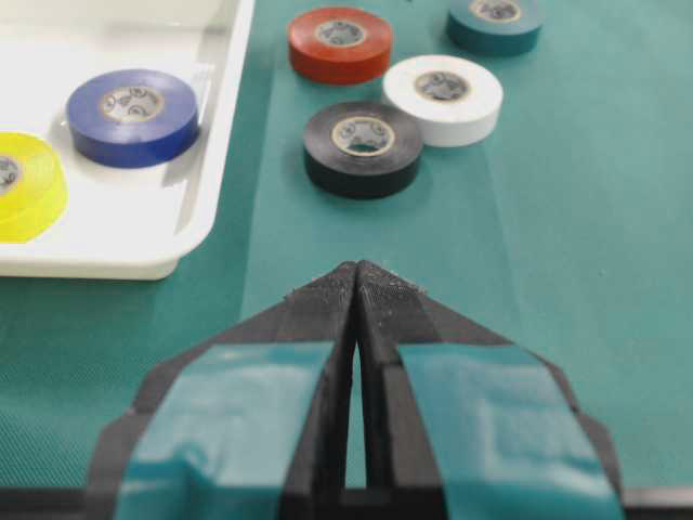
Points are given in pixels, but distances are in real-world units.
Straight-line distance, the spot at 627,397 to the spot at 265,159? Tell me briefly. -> Straight line: 9.4 in.
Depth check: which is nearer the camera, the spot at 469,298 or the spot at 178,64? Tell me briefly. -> The spot at 469,298, I think.
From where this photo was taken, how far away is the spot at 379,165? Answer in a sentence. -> I'd say 15.6 in.
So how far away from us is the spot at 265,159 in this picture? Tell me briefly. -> 16.6 in from the camera.
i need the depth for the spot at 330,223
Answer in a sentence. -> It's roughly 15.1 in from the lens.
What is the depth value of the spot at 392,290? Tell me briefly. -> 4.9 in, roughly.
